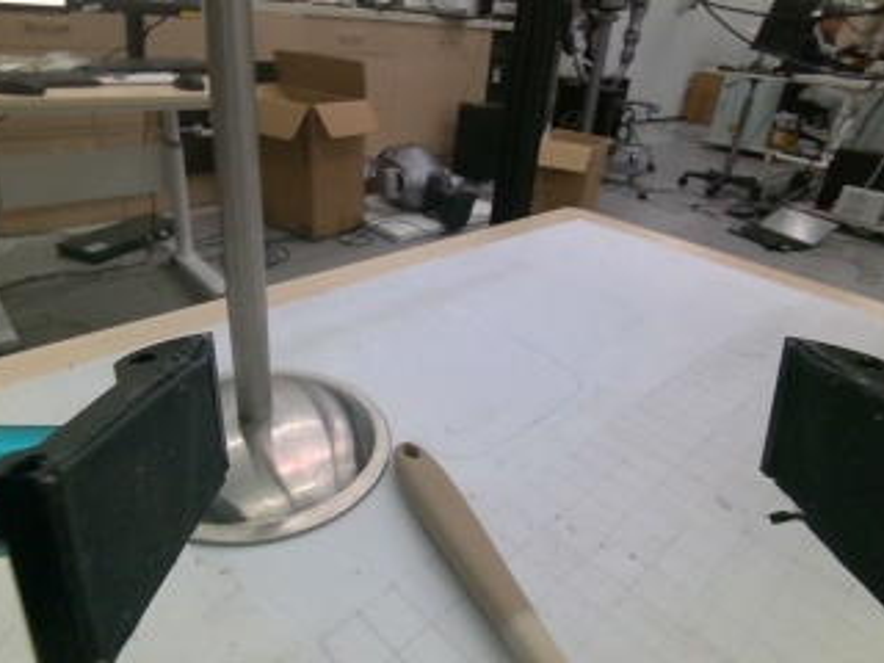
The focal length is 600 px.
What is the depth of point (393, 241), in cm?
238.8
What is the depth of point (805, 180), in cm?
349.6
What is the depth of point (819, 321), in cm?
54.7
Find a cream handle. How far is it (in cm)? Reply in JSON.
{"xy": [435, 501], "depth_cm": 28.9}
